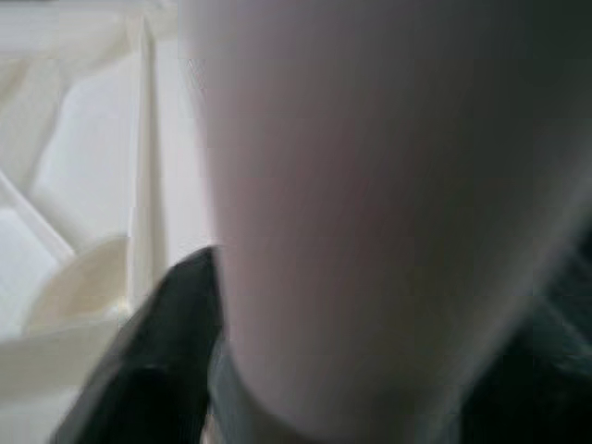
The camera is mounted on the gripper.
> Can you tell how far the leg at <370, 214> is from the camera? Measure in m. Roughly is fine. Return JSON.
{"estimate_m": 0.05}
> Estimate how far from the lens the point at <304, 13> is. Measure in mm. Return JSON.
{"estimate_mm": 47}
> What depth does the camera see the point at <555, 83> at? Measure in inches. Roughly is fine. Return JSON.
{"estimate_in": 2}
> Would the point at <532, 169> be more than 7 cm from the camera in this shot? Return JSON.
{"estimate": false}
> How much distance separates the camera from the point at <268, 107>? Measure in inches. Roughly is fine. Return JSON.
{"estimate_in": 2}
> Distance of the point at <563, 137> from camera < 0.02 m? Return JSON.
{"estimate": false}
